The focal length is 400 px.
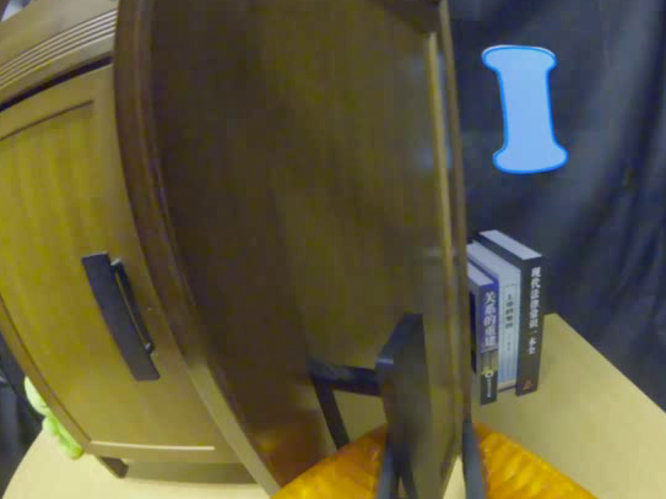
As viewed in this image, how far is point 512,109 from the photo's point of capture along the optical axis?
660mm

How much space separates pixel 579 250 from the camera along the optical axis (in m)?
0.737

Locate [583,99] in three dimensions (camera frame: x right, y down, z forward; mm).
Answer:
(499, -370, 648)

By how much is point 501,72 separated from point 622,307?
0.698 meters

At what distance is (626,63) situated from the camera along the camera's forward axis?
601 mm

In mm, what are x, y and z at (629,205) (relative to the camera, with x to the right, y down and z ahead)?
(645, -122, 686)

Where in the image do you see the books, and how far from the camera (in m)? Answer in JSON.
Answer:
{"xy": [507, 312], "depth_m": 0.504}

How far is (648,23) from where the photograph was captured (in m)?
0.555

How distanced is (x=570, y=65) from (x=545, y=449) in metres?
0.815

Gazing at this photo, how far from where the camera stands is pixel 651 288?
743 millimetres

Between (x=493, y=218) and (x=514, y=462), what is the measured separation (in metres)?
0.708

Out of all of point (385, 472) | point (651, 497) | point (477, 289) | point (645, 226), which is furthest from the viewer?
point (645, 226)

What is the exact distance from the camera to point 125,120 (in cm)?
8.6

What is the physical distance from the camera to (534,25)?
616 millimetres

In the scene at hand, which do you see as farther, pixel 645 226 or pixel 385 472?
pixel 645 226

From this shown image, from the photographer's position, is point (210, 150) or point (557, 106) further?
point (557, 106)

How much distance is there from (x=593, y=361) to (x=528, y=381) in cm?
14.3

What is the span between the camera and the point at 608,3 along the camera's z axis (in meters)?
0.576
